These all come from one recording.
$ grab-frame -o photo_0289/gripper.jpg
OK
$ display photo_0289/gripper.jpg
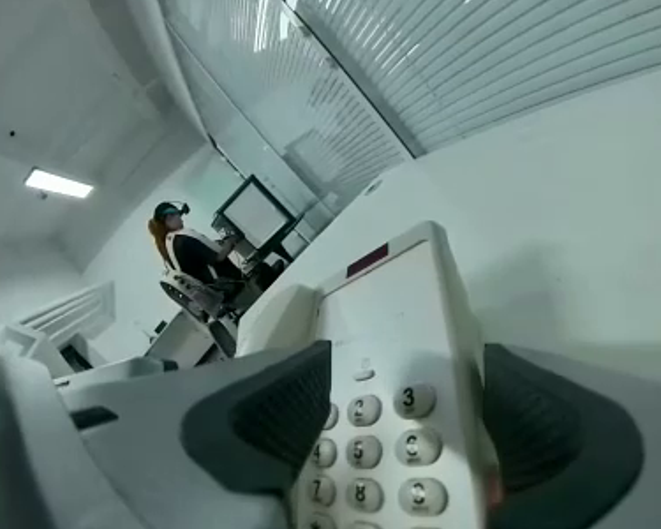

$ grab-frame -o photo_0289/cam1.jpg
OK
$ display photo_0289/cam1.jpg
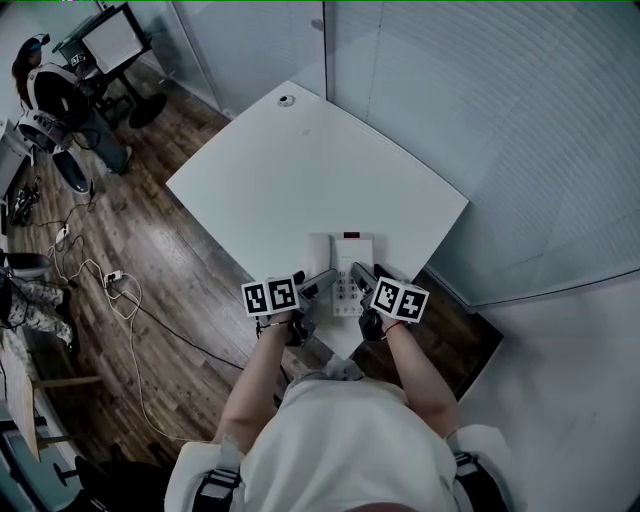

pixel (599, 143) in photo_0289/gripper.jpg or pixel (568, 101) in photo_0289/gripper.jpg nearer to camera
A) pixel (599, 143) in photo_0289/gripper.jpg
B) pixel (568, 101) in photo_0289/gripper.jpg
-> A)
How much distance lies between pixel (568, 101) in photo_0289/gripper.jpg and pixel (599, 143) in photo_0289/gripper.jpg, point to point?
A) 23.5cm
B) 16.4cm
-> B)
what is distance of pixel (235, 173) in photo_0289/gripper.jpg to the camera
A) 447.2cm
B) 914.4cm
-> A)
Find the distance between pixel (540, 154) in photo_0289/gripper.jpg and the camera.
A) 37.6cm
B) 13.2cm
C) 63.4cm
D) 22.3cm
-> D)
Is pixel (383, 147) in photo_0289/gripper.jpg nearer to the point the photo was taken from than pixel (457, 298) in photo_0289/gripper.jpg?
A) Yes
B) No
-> B)
